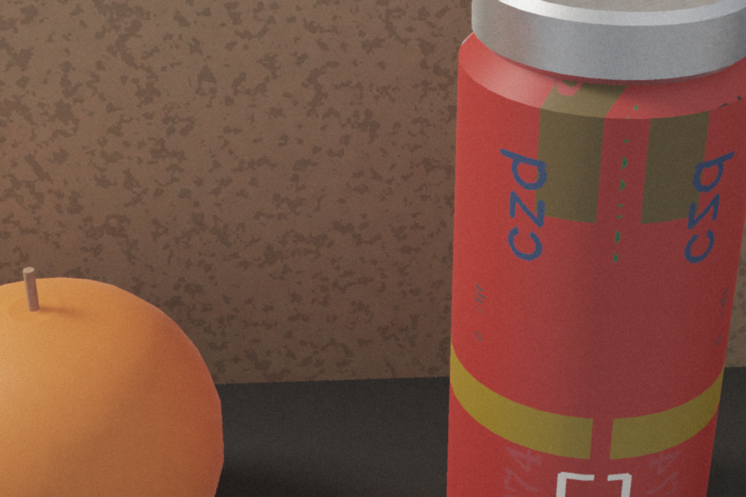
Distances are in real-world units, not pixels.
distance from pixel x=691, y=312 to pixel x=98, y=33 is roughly seven inches
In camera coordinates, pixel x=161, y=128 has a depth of fifteen inches.
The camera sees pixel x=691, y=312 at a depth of twelve inches.
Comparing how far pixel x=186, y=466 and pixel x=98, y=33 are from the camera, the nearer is pixel x=186, y=466.
